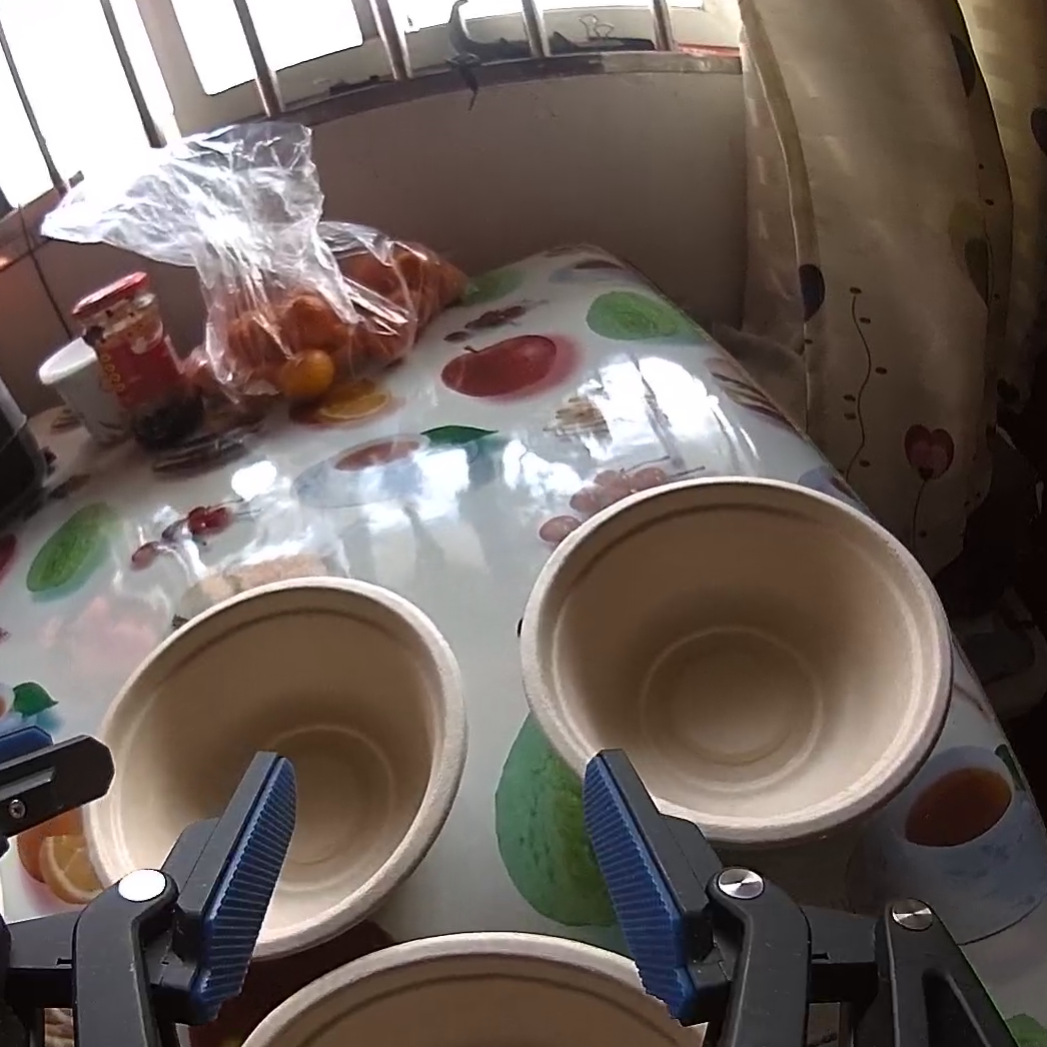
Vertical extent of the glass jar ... 12.2 centimetres.
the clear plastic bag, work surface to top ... 20.1 centimetres.
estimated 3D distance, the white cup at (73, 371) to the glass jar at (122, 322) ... 8.6 centimetres.
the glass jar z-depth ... 37.2 centimetres.
